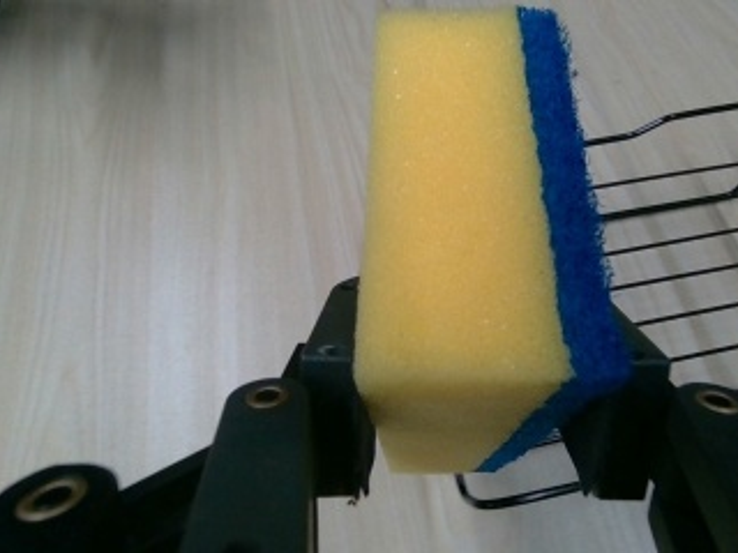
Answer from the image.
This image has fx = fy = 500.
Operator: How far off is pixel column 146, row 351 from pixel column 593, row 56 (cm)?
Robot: Just about 32.4 centimetres.
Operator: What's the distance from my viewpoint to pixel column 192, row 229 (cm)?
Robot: Estimated at 28.1 centimetres.
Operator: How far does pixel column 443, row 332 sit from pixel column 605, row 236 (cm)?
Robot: 23.6 centimetres or so.
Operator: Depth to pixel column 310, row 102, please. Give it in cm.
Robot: 31.9 centimetres or so.
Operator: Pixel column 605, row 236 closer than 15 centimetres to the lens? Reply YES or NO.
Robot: NO
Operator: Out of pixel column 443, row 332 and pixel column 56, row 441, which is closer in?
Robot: Pixel column 443, row 332.
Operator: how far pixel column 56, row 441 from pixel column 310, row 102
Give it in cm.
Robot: 22.6 centimetres or so.
